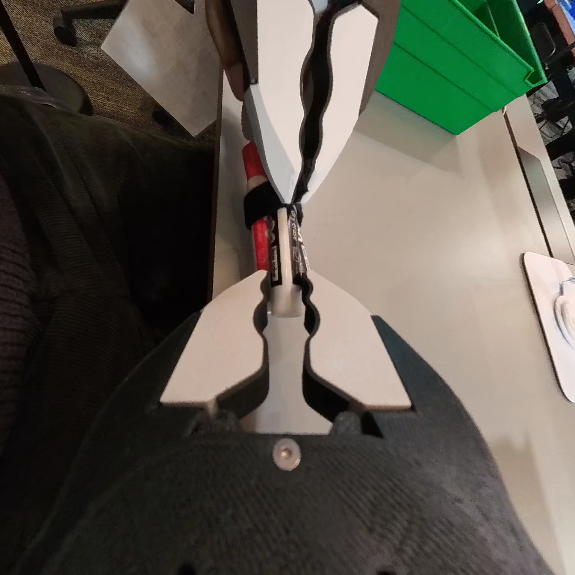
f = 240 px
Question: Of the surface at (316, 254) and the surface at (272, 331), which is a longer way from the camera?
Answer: the surface at (316, 254)

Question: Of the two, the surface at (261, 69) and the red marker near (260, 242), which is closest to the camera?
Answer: the surface at (261, 69)

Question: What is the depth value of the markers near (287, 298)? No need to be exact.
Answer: 13 cm

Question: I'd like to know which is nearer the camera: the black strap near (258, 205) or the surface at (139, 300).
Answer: the black strap near (258, 205)

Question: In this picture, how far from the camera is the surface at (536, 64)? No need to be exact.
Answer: 31 cm

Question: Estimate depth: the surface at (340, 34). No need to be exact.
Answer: 11 cm

